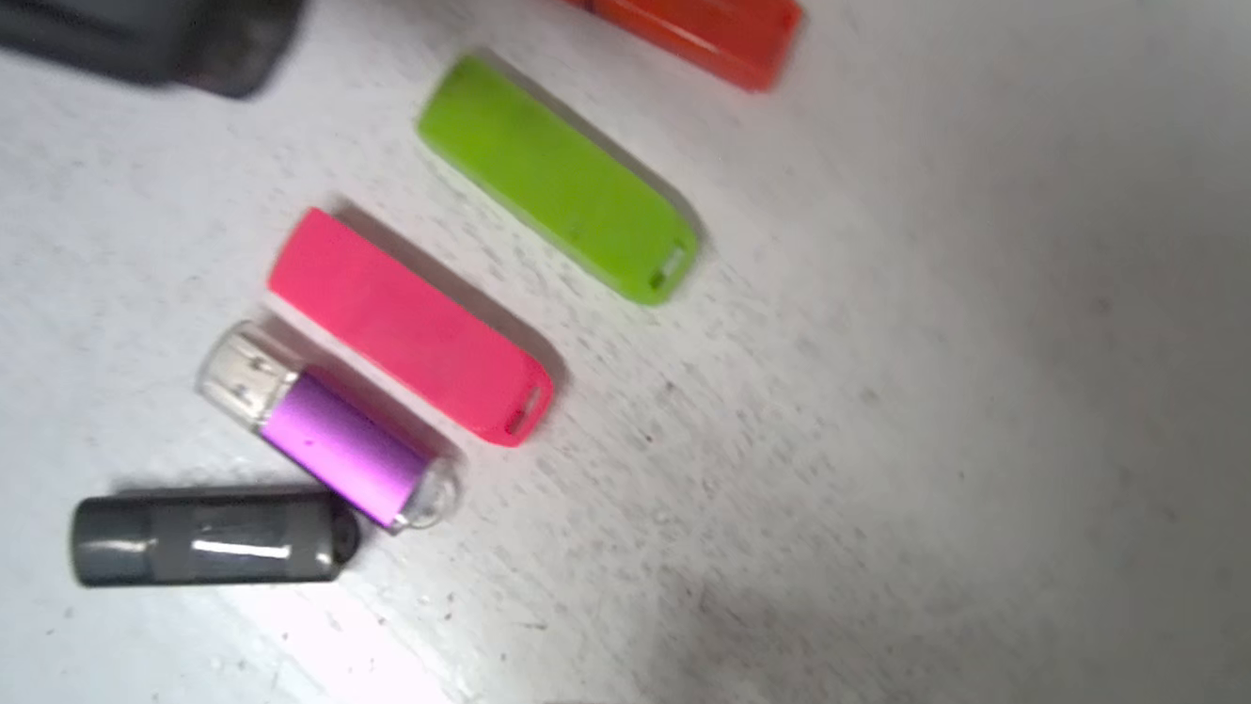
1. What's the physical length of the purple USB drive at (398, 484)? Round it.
Around 2 inches, longest side.
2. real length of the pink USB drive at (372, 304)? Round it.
close to 2 inches
